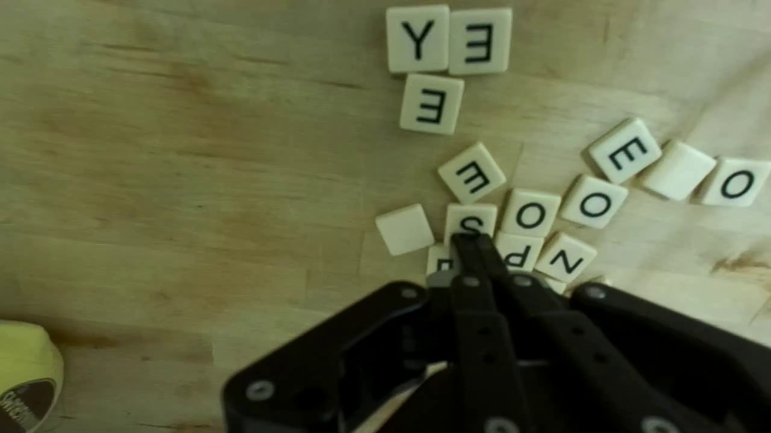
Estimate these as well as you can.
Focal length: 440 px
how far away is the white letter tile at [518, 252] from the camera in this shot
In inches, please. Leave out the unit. 6.9
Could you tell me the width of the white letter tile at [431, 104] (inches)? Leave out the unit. 0.7
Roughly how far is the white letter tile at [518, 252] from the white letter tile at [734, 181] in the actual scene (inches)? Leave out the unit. 3.1
